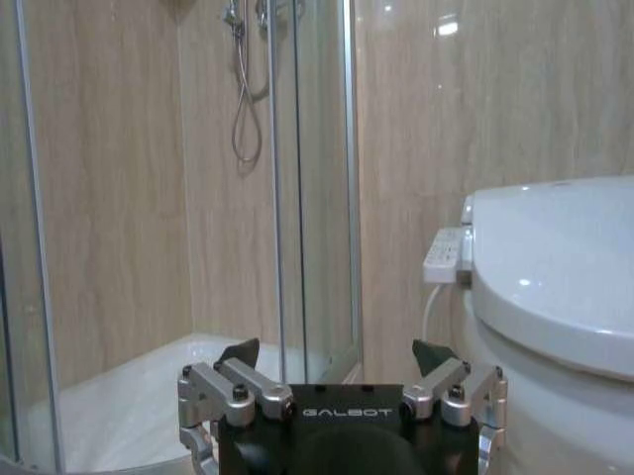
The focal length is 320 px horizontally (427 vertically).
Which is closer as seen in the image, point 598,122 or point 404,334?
point 598,122

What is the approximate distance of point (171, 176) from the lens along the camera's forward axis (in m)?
1.494

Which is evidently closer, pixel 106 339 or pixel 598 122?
pixel 598 122

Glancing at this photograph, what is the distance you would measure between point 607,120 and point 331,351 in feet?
3.089

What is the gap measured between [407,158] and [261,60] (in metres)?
0.691

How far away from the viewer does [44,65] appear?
103.5cm

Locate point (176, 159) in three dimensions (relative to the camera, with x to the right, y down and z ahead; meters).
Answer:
(-0.678, -0.281, 1.517)

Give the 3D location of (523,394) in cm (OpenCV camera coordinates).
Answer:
(30.2, 17.4, 48.3)

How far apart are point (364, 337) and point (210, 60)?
1.134m

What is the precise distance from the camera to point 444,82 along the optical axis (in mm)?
1088

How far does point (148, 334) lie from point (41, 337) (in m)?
0.717

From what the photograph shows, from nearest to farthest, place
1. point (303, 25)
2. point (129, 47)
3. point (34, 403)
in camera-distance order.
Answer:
point (34, 403) < point (303, 25) < point (129, 47)

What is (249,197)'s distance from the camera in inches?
55.75

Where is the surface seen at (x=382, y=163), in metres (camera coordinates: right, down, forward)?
(0.223, -0.207, 1.181)

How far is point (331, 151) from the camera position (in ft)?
3.614

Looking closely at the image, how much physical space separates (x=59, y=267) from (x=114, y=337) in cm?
28.5

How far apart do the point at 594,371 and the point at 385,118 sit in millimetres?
902

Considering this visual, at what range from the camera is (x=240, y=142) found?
4.664ft

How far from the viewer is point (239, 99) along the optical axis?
4.647 ft

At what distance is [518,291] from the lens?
495mm

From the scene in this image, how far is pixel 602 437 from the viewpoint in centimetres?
39.6

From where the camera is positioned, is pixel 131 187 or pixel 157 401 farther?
pixel 131 187

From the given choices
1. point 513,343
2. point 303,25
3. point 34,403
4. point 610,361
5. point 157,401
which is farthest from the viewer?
point 157,401
